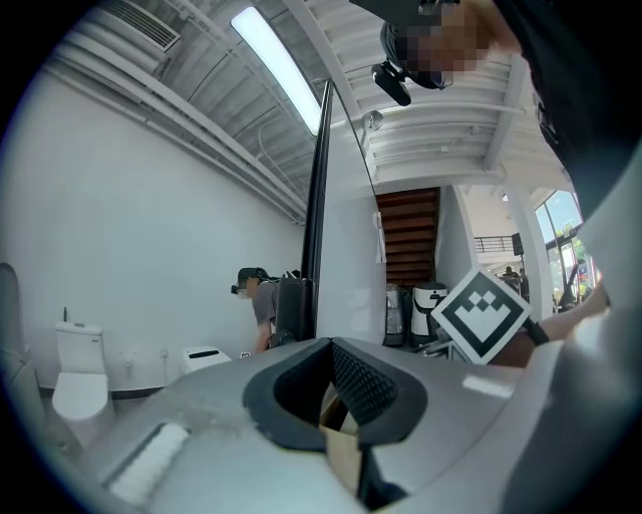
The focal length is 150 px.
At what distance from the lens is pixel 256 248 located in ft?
6.21

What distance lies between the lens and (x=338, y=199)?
24.2 cm

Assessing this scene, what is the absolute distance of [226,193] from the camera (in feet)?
4.98

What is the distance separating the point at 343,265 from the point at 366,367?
0.19 meters

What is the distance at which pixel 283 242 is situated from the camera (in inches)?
93.31

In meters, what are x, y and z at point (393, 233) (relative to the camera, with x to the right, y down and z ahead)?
(1.209, -0.436, 2.462)

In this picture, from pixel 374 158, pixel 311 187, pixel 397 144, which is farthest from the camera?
pixel 374 158

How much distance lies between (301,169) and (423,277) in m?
2.96

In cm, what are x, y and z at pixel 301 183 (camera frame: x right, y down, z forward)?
(-33.4, -112.6, 210.5)

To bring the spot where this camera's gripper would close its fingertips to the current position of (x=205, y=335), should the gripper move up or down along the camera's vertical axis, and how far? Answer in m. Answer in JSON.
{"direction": "down", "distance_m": 0.697}

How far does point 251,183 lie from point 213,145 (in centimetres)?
66.1

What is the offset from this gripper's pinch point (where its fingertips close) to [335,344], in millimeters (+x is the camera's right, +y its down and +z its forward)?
(0, 7, -14)

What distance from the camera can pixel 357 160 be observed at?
0.45 metres

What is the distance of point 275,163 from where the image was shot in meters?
1.75

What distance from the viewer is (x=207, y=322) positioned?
1.20 m

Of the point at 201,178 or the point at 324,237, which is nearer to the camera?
the point at 324,237

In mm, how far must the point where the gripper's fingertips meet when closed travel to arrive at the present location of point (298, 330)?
38

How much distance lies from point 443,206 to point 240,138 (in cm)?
285.6

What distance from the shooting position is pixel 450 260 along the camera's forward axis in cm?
189.5

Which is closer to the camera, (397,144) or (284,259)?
(397,144)

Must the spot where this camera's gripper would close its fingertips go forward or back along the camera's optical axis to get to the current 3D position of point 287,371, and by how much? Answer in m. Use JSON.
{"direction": "back", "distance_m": 0.047}

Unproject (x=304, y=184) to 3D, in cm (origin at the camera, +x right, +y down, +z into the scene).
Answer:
(-29.1, -111.7, 212.3)

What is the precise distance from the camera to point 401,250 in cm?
253.1

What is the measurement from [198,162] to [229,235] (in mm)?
902

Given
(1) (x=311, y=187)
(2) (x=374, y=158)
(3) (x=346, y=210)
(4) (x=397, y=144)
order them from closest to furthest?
(1) (x=311, y=187) → (3) (x=346, y=210) → (4) (x=397, y=144) → (2) (x=374, y=158)

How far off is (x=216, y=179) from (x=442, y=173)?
265.6 cm
